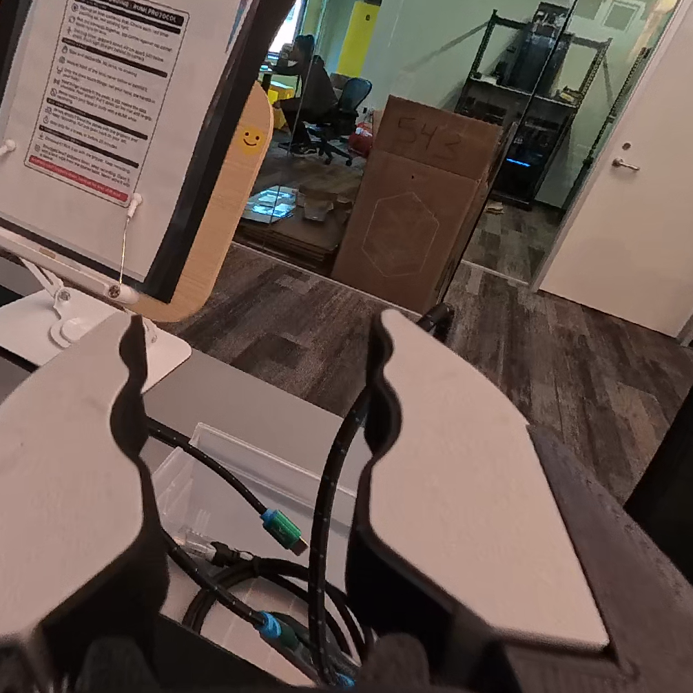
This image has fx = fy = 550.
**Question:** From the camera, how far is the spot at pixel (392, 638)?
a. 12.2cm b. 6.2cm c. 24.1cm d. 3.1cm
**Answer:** b. 6.2cm

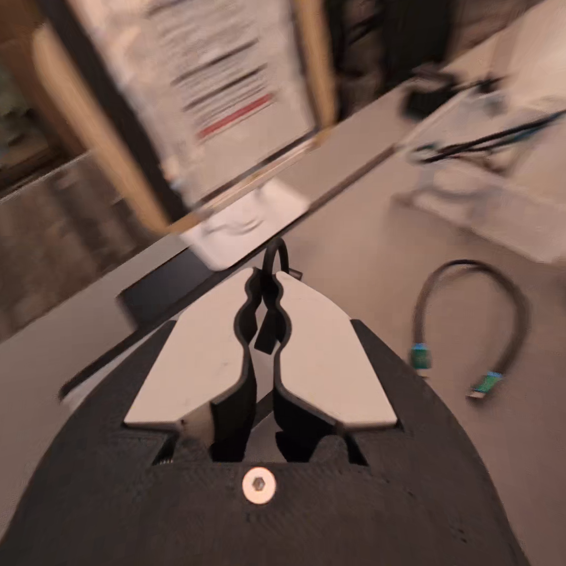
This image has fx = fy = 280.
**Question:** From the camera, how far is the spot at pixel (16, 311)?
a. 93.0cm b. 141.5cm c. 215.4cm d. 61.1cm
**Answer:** b. 141.5cm

